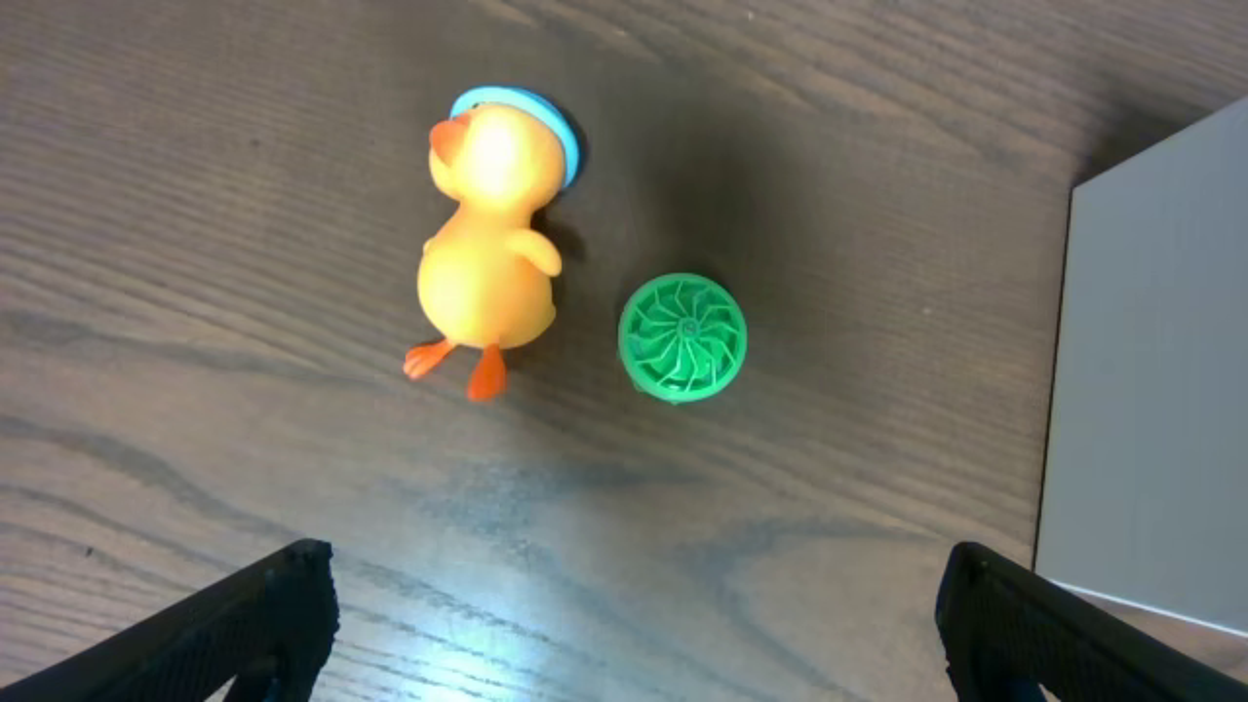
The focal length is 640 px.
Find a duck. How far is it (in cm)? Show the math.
Location: (504, 153)
Edge pixels: (476, 400), (510, 88)
Span in pixels = sqrt((510 - 476)^2 + (400 - 88)^2) = 314 px
True span ≈ 12.0 cm
Depth = focal length * true span / span in pixels = 640 * 12.0 / 314 = 24.5 cm
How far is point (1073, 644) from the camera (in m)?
0.07
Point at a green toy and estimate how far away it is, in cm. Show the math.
Location: (683, 322)
Edge pixels: (682, 273), (682, 402)
Span in pixels = 402 - 273 = 129 px
True span ≈ 5.2 cm
Depth = focal length * true span / span in pixels = 640 * 5.2 / 129 = 25.8 cm
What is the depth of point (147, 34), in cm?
28.0
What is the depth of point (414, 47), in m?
0.29
